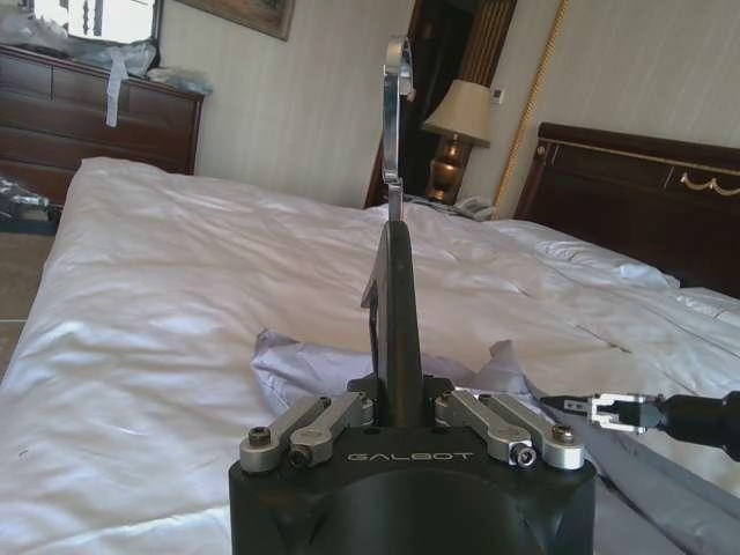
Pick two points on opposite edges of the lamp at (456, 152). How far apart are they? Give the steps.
True size ≈ 68.7 cm
Edge pixels: (456, 80), (456, 193)
Apparent size = 193 - 80 = 113 px
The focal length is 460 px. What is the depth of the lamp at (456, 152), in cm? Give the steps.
Distance from the camera = focal length * true size / apparent size = 460 * 68.7 / 113 = 279.7 cm
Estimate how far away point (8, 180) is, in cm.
251.3
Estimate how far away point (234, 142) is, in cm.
347.9
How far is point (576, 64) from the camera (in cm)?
240.5
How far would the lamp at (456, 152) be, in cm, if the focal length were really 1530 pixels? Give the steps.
Distance from the camera = focal length * true size / apparent size = 1530 * 68.7 / 113 = 930.2 cm
